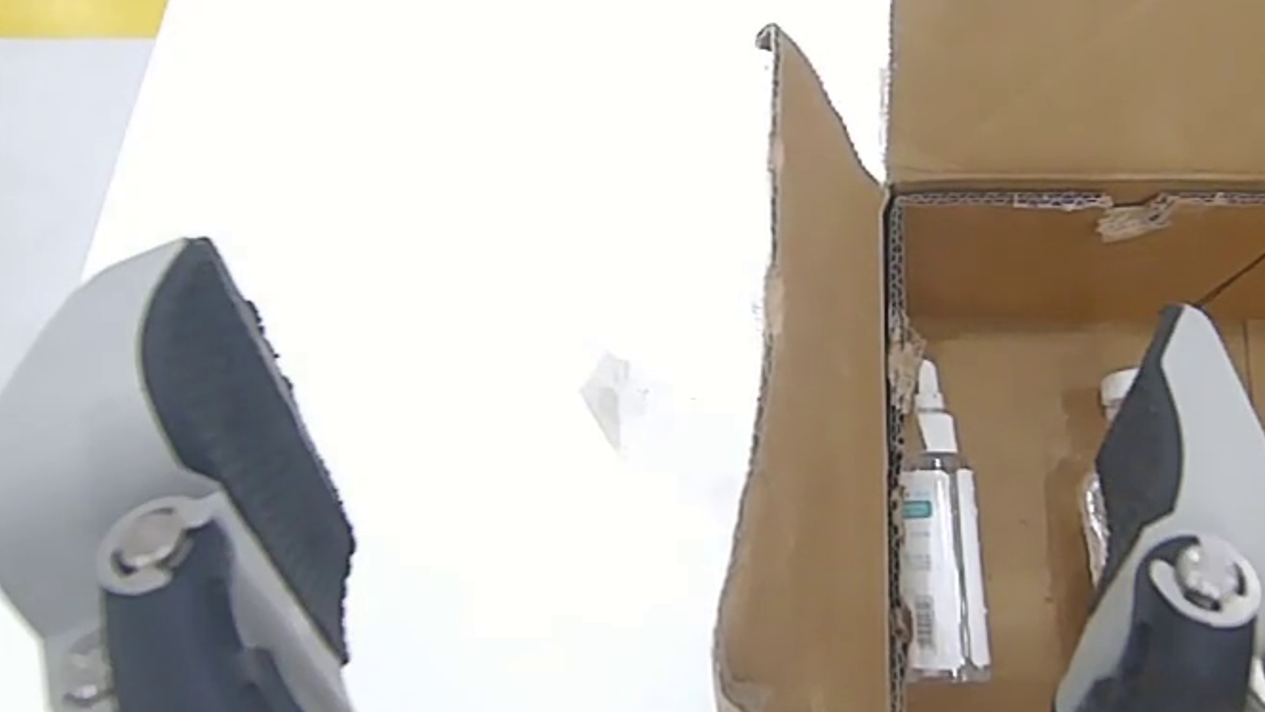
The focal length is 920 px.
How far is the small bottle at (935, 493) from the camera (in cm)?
41.4
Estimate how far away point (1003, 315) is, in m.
0.45
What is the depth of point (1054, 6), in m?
0.29
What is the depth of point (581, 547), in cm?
45.1
